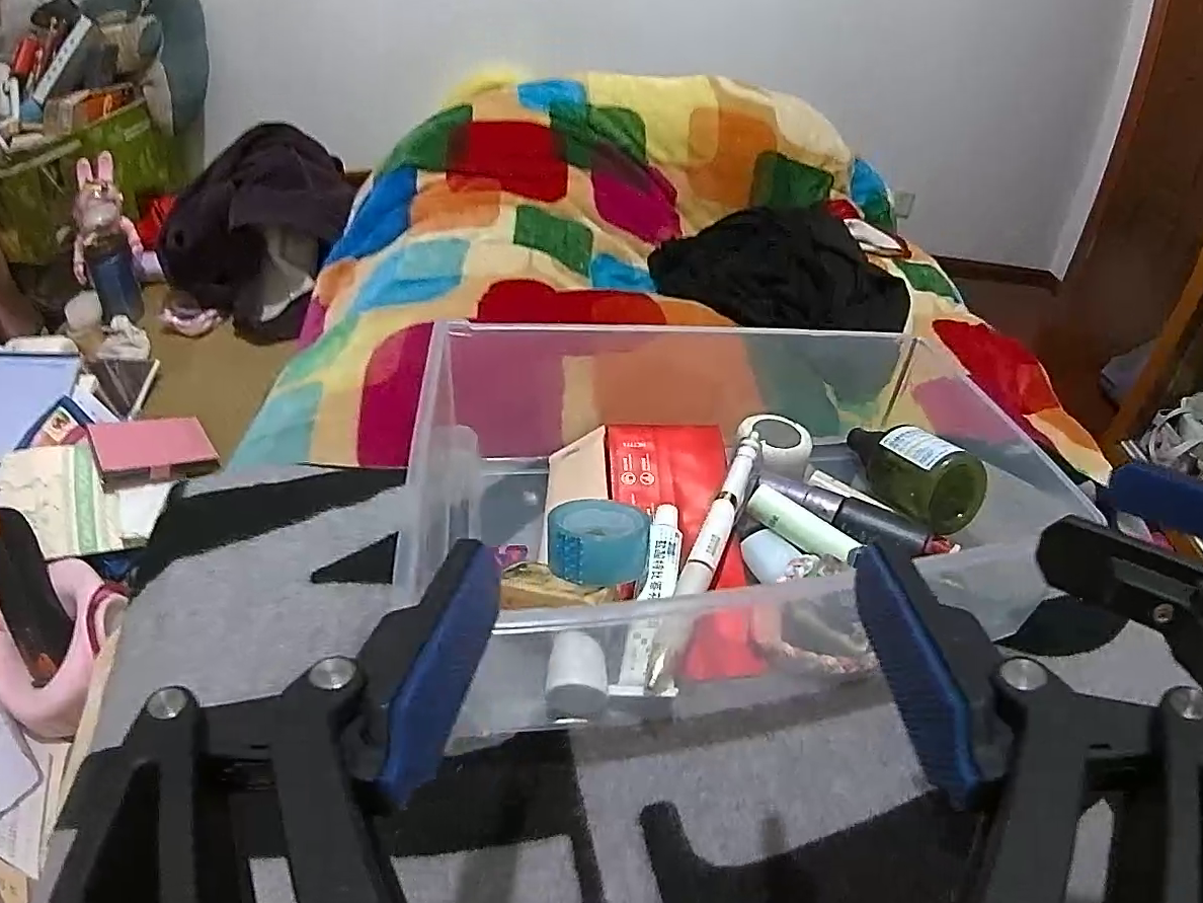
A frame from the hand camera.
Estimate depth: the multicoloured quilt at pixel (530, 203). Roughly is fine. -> About 711 mm.
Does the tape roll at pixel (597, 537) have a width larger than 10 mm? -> Yep.
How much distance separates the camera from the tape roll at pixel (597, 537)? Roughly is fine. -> About 206 mm.
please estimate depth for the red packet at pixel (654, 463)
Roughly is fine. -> About 275 mm.
